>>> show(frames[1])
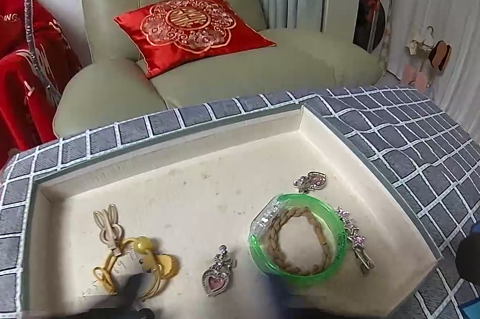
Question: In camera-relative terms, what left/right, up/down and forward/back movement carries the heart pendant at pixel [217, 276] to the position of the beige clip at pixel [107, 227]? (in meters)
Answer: left: 0.090; up: 0.028; forward: 0.035

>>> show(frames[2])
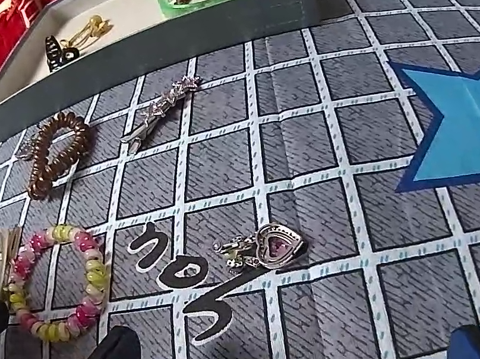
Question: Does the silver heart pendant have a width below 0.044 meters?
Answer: Yes

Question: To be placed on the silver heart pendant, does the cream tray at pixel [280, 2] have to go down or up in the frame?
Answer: down

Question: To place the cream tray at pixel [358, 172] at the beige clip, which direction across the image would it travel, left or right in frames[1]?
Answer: left

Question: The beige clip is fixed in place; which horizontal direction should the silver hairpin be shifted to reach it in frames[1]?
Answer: left

